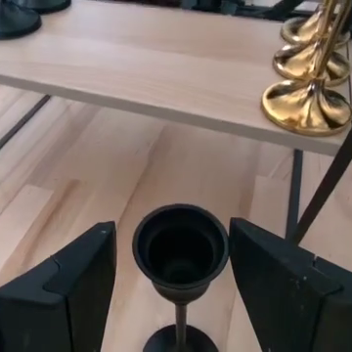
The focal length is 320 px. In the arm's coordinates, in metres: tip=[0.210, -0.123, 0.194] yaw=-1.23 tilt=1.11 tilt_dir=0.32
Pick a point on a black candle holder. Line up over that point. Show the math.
Black candle holder: pixel (181, 256)
Going straight down, the gripper lands at: (174, 237)
Error right in the picture: about 0.002 m
Error up in the picture: about -0.002 m
Picture right, in the arm's axes = (cos(yaw), sin(yaw)) = (cos(-1.23), sin(-1.23)) = (0.334, -0.942)
Picture up, in the arm's axes = (-sin(yaw), cos(yaw)) = (0.942, 0.334)
Move = error right * picture right + error up * picture up = 0.002 * (0.334, -0.942) + (-0.002) * (0.942, 0.334) = (-0.001, -0.003) m
New position = tip + move = (0.210, -0.123) + (-0.001, -0.003) = (0.209, -0.126) m
Distance to move = sqrt((-0.001)^2 + (-0.003)^2) = 0.003 m
Lined up before the move (within 0.02 m)? 0.003 < 0.02, so yes
